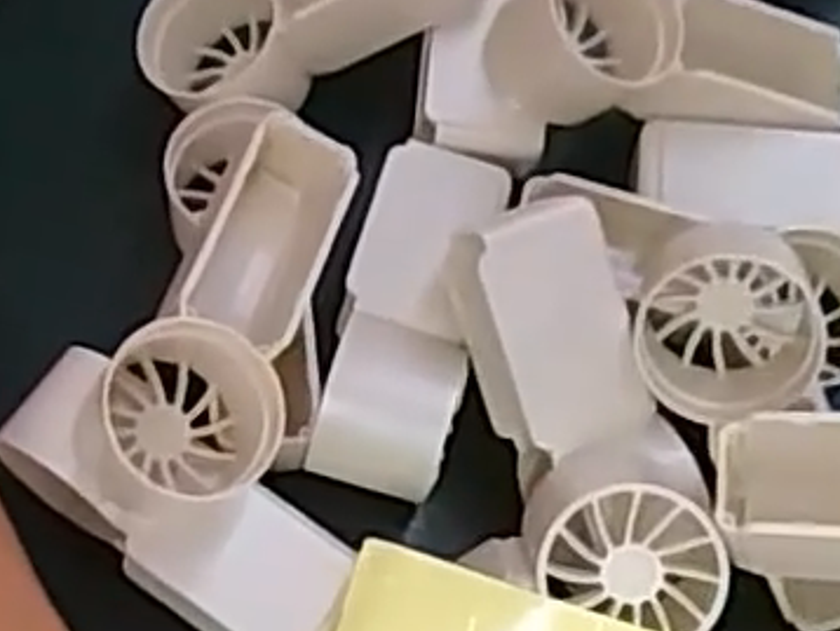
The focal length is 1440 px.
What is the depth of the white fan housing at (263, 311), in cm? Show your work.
Edges: (283, 110), (194, 494)
Physical size ≈ 9.2 cm
Size in the image = sqrt((283 - 194)^2 + (494 - 110)^2) = 394 px
Distance = focal length * physical size / size in the image = 1440 * 9.2 / 394 = 33.6 cm
